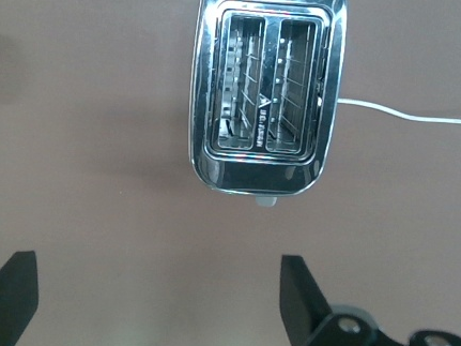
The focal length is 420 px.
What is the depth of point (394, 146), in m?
0.63
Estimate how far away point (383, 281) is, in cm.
67.2
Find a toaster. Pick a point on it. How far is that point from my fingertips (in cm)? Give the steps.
Where the fingertips would meet: at (162, 264), depth ≈ 16.4 cm
Toaster: at (267, 105), depth ≈ 44.2 cm
Forward = object depth - fingertip depth = 44.2 - 16.4 = 27.8 cm
Right of the fingertips ≈ 9.4 cm
Down from the fingertips ≈ -6.8 cm
Distance = √(forward² + right² + down²) = √(27.8² + 9.4² + (-6.8)²) = 30.1 cm
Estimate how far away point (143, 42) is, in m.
0.61
